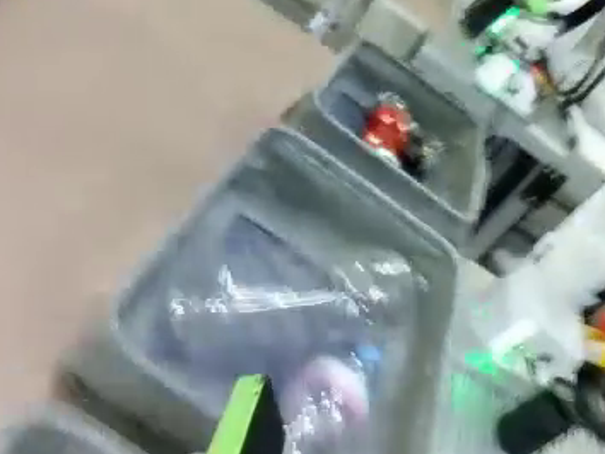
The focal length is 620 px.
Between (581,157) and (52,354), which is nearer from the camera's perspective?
(52,354)

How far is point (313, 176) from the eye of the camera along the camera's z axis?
554mm

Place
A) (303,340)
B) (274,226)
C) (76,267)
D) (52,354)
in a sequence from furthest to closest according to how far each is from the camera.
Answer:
1. (274,226)
2. (303,340)
3. (76,267)
4. (52,354)

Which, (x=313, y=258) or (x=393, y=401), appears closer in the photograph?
(x=393, y=401)

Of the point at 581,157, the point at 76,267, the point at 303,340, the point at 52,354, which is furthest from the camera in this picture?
the point at 581,157

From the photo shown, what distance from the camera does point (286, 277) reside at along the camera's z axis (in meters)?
0.533

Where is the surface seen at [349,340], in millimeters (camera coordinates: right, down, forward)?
(39, 97, 520)

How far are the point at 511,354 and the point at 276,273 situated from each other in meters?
0.458

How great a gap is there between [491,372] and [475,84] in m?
1.202

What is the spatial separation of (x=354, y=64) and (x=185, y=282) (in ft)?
1.613

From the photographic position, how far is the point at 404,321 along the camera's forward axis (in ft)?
1.817

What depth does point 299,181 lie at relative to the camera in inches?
22.02

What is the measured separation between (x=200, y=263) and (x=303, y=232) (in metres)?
0.122

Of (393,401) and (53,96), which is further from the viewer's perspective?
(53,96)

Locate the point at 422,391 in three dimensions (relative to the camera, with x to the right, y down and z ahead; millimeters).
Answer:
(87, 122, 436)

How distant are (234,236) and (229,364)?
131mm

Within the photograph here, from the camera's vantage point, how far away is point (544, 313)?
0.804 meters

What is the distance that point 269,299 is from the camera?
1.642ft

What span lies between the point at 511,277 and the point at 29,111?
0.662 m

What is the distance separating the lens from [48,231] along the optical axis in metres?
0.436

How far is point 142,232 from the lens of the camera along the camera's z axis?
1.607ft

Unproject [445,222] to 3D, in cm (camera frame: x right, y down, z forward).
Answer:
(14.6, -0.4, 61.9)

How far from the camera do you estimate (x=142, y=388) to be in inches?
12.68
